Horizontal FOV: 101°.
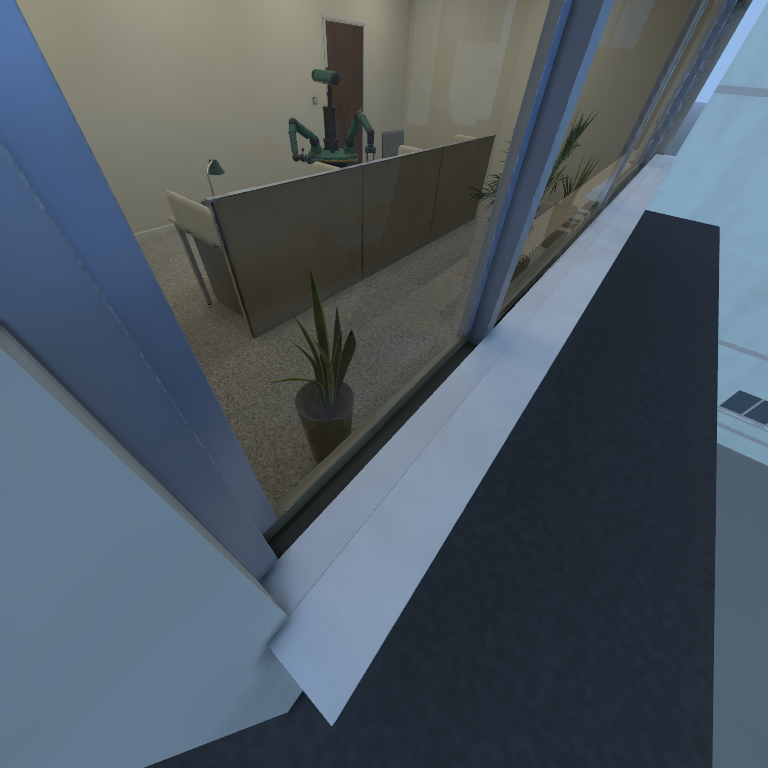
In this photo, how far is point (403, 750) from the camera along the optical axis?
43.81 inches

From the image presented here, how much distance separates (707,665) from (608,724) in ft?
1.78

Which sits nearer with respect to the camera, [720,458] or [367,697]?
[367,697]

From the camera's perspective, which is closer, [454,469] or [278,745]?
[454,469]

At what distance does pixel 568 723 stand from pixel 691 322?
369.2 cm

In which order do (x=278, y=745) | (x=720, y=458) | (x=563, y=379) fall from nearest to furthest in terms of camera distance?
(x=278, y=745) < (x=563, y=379) < (x=720, y=458)

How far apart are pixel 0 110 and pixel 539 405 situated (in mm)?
2530

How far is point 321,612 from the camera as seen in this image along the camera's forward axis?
0.58 meters

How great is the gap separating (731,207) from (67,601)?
50.898 ft

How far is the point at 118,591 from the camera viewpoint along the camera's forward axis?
21.9 cm

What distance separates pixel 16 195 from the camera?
15.8 cm

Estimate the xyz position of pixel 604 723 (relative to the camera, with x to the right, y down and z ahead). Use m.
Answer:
(0.836, 1.287, 1.186)

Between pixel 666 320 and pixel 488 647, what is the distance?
3.54 metres

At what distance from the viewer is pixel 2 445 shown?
13.0 cm

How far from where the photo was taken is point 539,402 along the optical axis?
2.31m

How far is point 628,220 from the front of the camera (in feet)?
7.44

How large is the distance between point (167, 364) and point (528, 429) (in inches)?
86.64

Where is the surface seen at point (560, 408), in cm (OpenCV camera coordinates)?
(128.7, 17.9, 228.1)

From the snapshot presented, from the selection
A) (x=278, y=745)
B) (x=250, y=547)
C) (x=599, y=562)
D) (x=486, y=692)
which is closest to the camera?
(x=250, y=547)

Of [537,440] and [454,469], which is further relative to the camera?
[537,440]

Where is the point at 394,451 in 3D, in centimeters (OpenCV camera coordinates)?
(2.8, 17.9, 83.1)

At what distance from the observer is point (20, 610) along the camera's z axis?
0.557 feet

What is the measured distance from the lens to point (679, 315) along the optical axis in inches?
128.85
